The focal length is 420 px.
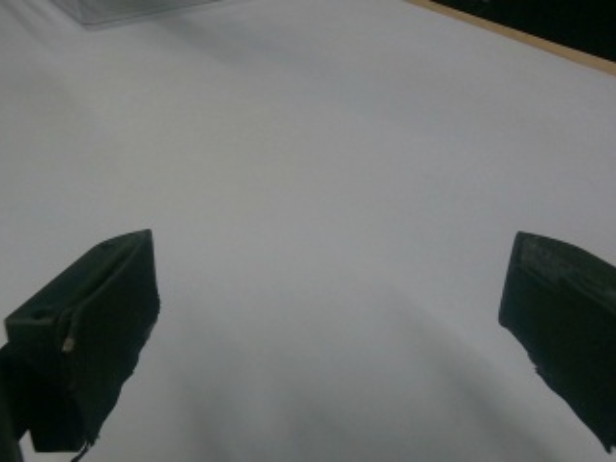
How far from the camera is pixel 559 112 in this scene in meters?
0.308

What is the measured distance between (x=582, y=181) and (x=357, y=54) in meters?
0.195

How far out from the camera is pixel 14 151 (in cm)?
22.1

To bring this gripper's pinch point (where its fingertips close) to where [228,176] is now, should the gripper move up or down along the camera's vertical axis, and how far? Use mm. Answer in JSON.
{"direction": "up", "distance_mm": 36}

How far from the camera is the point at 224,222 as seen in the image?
7.87 inches

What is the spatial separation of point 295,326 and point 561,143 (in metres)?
0.224

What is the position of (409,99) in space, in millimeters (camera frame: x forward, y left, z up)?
(303, -72, 94)

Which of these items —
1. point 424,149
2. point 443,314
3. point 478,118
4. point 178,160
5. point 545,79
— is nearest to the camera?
point 443,314

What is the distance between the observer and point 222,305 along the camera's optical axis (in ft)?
0.550

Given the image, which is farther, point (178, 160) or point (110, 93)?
point (110, 93)

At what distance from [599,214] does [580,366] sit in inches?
7.64

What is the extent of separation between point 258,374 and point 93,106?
20.9cm

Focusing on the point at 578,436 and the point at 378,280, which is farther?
the point at 378,280

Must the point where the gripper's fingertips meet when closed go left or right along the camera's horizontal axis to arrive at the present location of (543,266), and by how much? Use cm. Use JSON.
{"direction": "right", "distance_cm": 4.2}

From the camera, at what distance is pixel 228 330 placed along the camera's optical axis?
0.524ft

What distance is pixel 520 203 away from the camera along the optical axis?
23.2 cm

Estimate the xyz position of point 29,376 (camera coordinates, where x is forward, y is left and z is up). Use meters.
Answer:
(0.061, 0.042, -0.022)

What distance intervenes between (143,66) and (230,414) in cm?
26.7

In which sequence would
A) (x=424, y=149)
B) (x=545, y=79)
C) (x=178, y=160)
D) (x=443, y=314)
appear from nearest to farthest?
(x=443, y=314) → (x=178, y=160) → (x=424, y=149) → (x=545, y=79)

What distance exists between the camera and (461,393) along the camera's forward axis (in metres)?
0.152

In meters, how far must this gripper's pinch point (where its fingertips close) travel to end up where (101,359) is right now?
0.060

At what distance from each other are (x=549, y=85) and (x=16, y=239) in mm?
375

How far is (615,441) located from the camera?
69mm

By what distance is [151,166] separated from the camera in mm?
223

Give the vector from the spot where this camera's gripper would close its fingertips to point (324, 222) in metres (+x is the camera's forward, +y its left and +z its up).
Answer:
(0.094, -0.005, 0.011)

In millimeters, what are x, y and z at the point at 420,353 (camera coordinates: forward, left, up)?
(162, -43, -47)
